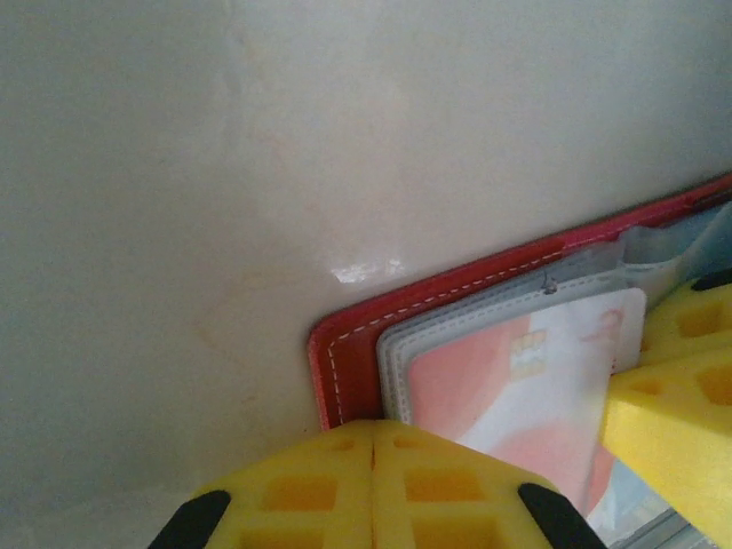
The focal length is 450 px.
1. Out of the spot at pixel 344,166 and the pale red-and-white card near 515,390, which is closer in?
spot at pixel 344,166
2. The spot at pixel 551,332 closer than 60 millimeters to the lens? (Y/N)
N
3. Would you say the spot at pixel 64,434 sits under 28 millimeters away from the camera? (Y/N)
N
